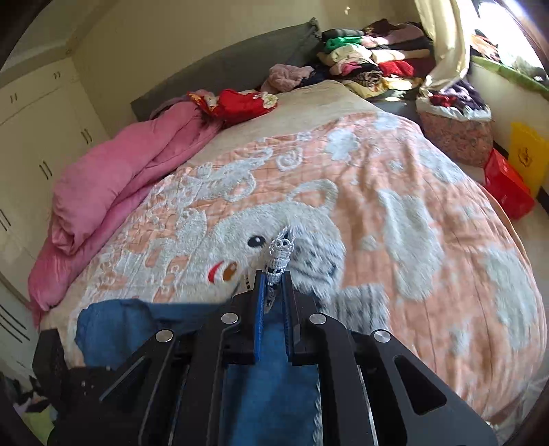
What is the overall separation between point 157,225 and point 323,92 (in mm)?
1065

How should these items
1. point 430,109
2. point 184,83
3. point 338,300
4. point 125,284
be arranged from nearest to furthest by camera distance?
point 338,300
point 125,284
point 430,109
point 184,83

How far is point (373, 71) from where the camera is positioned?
103.7 cm

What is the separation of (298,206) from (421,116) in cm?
127.5

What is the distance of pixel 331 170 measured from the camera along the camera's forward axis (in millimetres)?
394

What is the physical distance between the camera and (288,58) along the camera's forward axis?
1.41 metres

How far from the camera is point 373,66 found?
103.1 centimetres

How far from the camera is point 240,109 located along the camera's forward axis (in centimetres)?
91.6

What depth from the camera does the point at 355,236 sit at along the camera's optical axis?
26.1cm

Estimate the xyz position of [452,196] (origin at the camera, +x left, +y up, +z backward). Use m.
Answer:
(-0.275, 0.046, -0.235)

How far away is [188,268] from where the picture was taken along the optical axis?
0.33 m

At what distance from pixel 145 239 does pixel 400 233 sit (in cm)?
51.6

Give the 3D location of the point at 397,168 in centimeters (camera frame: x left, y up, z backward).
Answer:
(-22.7, 10.6, -32.7)

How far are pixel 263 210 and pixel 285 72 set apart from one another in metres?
1.48

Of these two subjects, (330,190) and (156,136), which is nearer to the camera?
(330,190)

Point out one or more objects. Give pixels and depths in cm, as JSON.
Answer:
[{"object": "bed", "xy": [395, 165], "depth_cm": 33.6}, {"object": "rolled pink quilt", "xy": [113, 192], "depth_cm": 54.1}, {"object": "peach-and-white bear-print bedspread", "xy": [429, 240], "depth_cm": 21.4}]

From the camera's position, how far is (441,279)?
0.584 ft

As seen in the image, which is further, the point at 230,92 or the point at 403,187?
the point at 230,92
